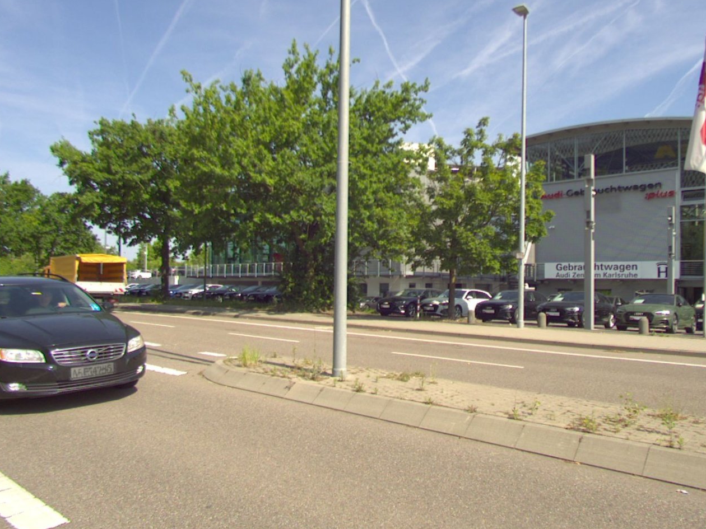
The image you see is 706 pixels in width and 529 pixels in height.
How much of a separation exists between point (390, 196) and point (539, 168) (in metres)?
7.04

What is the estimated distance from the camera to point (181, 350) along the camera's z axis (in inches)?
449

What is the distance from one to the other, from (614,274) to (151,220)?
1171 inches

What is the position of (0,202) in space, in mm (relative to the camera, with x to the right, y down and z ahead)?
(-38101, -6487, 61918)

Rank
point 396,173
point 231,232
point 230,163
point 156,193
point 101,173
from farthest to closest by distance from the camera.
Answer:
point 156,193, point 101,173, point 231,232, point 396,173, point 230,163

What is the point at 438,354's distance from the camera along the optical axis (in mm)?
11624

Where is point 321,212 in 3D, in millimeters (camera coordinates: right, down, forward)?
(-1424, -2332, 26115)

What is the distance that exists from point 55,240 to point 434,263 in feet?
128

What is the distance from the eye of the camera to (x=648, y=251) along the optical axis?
33301 millimetres

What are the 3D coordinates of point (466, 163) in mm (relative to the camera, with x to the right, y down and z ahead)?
(4446, -3814, 21676)

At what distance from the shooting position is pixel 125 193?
31.5m

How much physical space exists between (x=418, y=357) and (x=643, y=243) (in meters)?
27.9

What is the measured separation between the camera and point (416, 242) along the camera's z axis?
22.7 meters

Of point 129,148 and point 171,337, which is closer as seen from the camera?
point 171,337

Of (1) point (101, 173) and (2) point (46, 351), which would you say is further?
(1) point (101, 173)

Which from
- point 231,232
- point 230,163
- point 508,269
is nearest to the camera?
point 508,269

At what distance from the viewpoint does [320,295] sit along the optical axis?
1094 inches

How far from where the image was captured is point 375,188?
85.1 feet

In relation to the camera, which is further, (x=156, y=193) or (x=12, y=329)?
(x=156, y=193)

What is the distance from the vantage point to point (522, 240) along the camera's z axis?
20609 mm

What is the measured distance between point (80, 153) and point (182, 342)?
22.9 m

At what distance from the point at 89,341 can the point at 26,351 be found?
702mm

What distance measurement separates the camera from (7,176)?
66.5 meters
